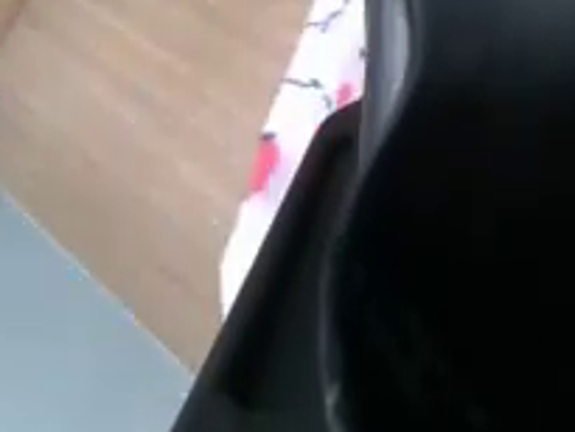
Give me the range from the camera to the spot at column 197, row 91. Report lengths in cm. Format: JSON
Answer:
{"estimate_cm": 54.7}
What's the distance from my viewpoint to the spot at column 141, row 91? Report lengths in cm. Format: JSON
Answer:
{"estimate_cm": 57.7}
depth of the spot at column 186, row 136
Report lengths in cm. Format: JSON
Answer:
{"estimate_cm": 54.2}
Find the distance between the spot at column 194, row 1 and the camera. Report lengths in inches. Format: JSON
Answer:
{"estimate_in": 22.6}
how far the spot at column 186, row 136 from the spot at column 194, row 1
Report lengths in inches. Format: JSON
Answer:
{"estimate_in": 3.6}
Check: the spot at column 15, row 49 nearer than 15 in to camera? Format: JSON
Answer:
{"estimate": false}
